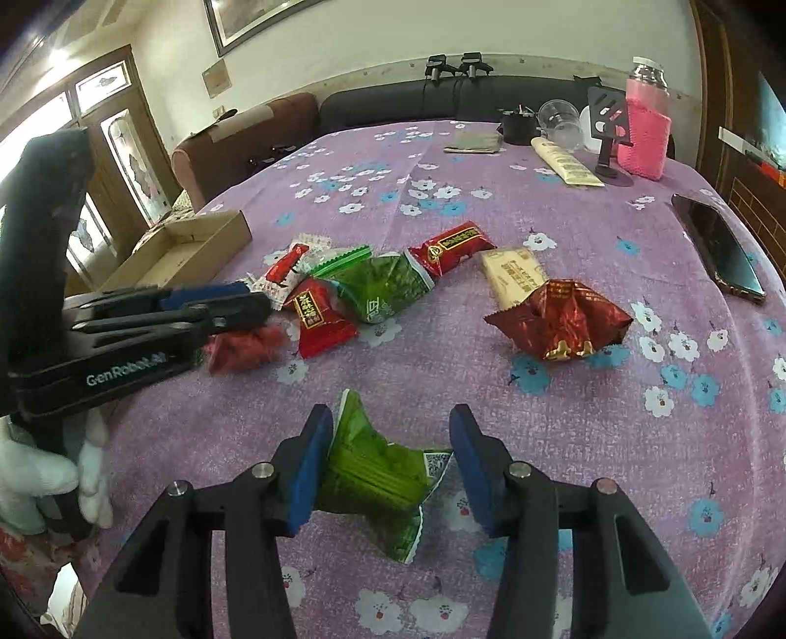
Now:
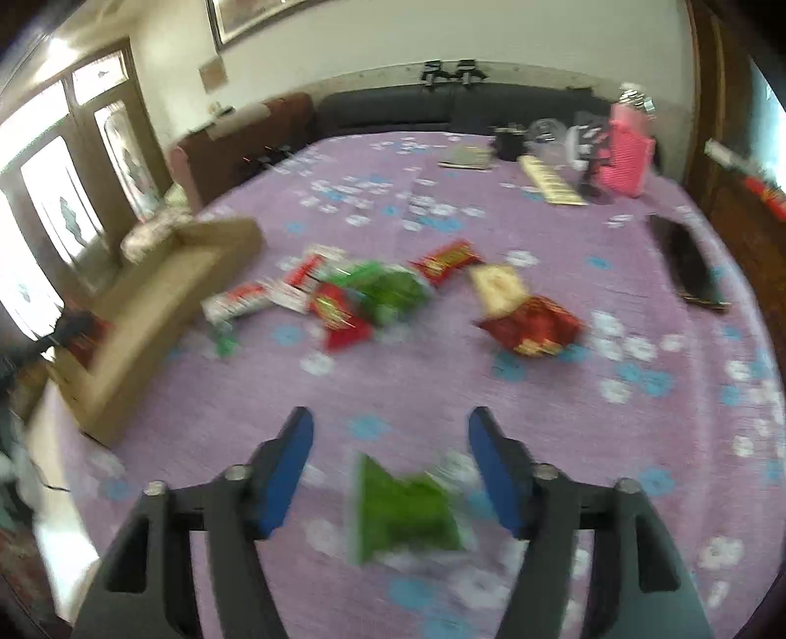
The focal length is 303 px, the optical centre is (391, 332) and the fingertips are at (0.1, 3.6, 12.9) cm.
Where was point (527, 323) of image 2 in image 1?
[552, 315]
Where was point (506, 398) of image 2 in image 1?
[525, 415]
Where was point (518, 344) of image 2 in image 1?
[539, 343]
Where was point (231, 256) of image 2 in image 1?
[208, 251]
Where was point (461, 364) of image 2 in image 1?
[468, 371]
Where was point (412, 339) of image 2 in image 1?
[408, 340]
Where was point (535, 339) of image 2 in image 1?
[561, 337]
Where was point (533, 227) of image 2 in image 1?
[549, 209]
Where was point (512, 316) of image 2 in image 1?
[531, 308]
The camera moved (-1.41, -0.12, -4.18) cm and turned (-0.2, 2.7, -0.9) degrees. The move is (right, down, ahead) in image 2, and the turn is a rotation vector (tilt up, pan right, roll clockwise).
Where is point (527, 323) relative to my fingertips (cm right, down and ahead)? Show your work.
In image 1: (552, 315)
Lens distortion: too large to triangulate
Depth ≈ 16.1 cm
Right of the camera ≈ 7.8 cm
Down from the camera ≈ -0.5 cm
Offset = (right, down, depth) − fingertips = (7.8, -0.5, 16.1) − (0.1, 3.6, 12.9) = (7.7, -4.1, 3.2) cm
If I closed now, would that point be between the fingertips? no
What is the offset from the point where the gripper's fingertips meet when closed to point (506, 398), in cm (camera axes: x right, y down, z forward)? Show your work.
In image 1: (525, 415)
Lens distortion: too large to triangulate
Depth ≈ 17.2 cm
Right of the camera ≈ 7.0 cm
Down from the camera ≈ 4.0 cm
Offset = (right, down, depth) − fingertips = (7.0, 4.0, 17.2) − (0.1, 3.6, 12.9) = (6.9, 0.4, 4.3) cm
If I closed now, would that point be between the fingertips? no
